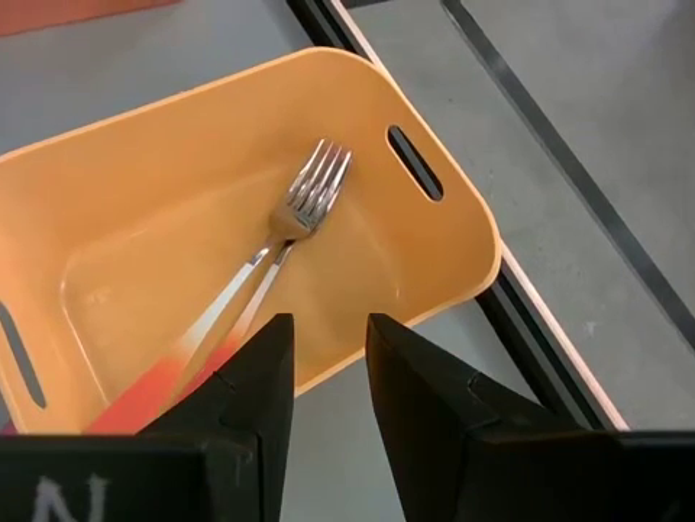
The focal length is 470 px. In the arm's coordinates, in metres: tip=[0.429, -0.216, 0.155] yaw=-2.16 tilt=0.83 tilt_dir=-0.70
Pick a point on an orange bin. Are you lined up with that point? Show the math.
Orange bin: pixel (110, 222)
Going straight down, the gripper lands at: (281, 423)
Gap right in the image: about -0.097 m
Gap up in the image: about 0.098 m
Image right, in the arm's axes = (cos(yaw), sin(yaw)) = (cos(-2.16), sin(-2.16)) = (-0.556, -0.831)
Image up, in the arm's axes = (-sin(yaw), cos(yaw)) = (0.831, -0.556)
Move = gap right * image right + gap up * image up = -0.097 * (-0.556, -0.831) + 0.098 * (0.831, -0.556) = (0.135, 0.026) m
Target = tip + move = (0.429, -0.216) + (0.135, 0.026) = (0.564, -0.190) m
Length of the move = sqrt(0.135^2 + 0.026^2) = 0.137 m
Lined up (within 0.02 m)? 0.137 >= 0.02, so no
